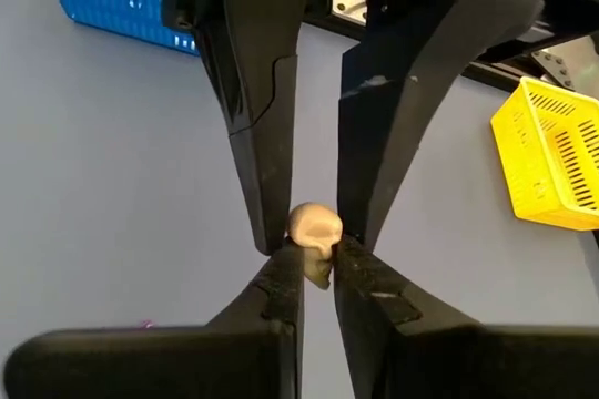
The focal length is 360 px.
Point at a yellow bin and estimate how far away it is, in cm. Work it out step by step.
Pixel: (569, 177)
Endpoints: (545, 83), (583, 229)
Size in pixels = sqrt((583 - 545)^2 + (229 - 83)^2) = 151 px
Real size ≈ 15.8 cm
Depth = focal length * real size / size in pixels = 360 * 15.8 / 151 = 37.7 cm
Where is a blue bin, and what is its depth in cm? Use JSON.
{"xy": [129, 17], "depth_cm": 29.4}
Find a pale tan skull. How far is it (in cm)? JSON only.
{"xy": [313, 221], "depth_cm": 10.1}
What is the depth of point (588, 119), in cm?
40.2
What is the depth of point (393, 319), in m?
0.06
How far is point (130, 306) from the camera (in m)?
0.23
